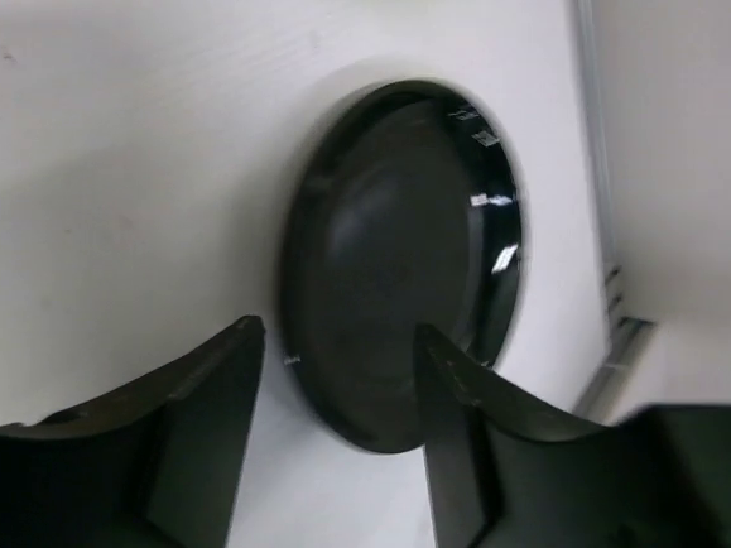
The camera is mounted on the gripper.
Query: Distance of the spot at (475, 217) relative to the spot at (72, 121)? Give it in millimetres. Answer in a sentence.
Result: The 3D distance between the spot at (72, 121) and the spot at (475, 217) comes to 173 millimetres.
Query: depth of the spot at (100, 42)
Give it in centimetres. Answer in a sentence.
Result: Measured from the camera, the spot at (100, 42) is 12.4 centimetres away.
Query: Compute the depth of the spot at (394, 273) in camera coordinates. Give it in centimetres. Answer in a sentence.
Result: The spot at (394, 273) lies at roughly 20.8 centimetres from the camera.
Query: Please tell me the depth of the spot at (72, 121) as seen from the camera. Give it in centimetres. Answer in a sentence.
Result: In camera coordinates, the spot at (72, 121) has a depth of 12.2 centimetres.
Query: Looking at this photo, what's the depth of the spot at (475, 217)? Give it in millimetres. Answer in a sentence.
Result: Measured from the camera, the spot at (475, 217) is 240 millimetres away.
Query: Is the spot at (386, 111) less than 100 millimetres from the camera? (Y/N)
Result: N
